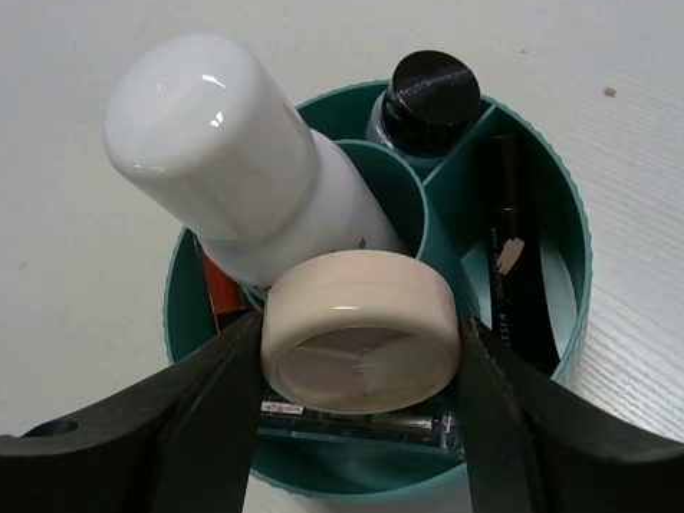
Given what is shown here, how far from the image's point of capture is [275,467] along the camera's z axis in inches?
7.28

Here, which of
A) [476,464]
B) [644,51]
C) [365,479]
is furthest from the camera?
[644,51]

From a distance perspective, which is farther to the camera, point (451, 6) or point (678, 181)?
point (451, 6)

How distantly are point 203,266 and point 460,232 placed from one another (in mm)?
99

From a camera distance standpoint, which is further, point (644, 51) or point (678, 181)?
point (644, 51)

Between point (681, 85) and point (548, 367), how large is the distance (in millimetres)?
173

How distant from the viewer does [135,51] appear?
0.440m

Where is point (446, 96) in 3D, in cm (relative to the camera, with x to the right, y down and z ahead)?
(3.3, -5.1, 17.8)

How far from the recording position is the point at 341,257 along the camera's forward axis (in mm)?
135

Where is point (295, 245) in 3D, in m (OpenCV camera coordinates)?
(-0.011, -0.003, 0.134)

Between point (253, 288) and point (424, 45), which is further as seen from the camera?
point (424, 45)

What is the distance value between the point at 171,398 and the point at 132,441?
0.019 metres

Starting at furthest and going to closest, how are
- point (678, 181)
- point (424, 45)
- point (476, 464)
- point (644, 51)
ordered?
point (424, 45) → point (644, 51) → point (678, 181) → point (476, 464)

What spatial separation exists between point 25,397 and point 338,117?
0.259m

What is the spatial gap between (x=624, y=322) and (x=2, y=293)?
37.7cm

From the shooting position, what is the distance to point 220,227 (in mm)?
126

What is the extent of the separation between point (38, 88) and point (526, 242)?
16.89 inches

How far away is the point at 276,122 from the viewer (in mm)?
115

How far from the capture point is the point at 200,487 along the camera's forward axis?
0.097 meters

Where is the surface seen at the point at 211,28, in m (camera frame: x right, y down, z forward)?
(-0.093, -0.165, 0.418)

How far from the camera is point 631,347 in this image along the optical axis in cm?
23.1

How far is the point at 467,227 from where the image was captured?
0.718 feet

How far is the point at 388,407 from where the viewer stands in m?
0.152
